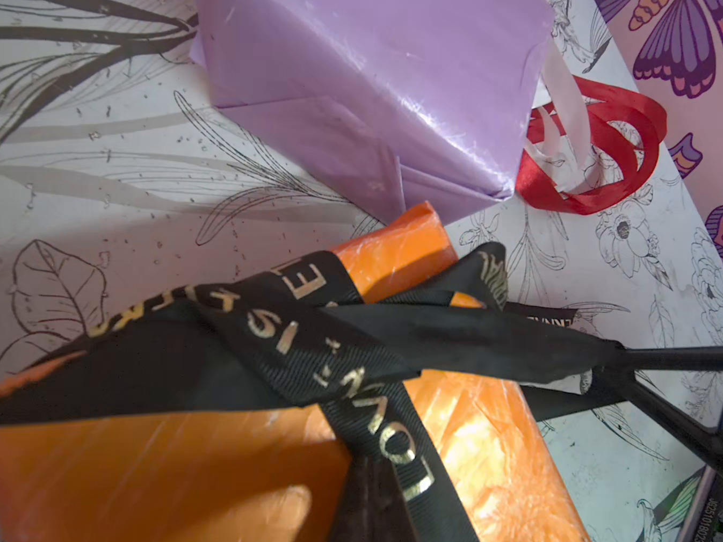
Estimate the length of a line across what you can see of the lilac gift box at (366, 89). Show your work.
Actual size ≈ 15.2 cm
Edges: (210, 89), (534, 89)
Apparent size = 534 - 210 = 324 px
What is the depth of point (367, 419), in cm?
9.5
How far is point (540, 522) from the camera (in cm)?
11.9
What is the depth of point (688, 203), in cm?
41.3
